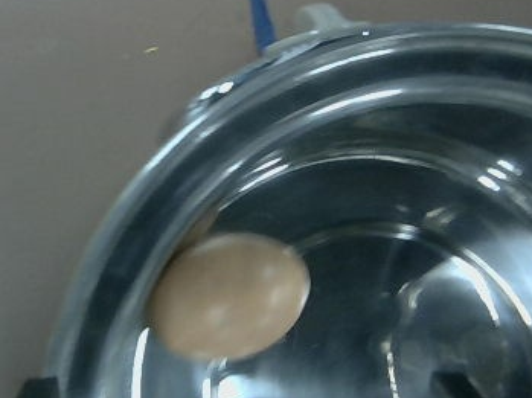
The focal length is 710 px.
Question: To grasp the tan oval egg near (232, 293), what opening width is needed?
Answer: Probably around 0.052 meters.

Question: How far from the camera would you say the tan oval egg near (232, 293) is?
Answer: Roughly 0.223 meters.

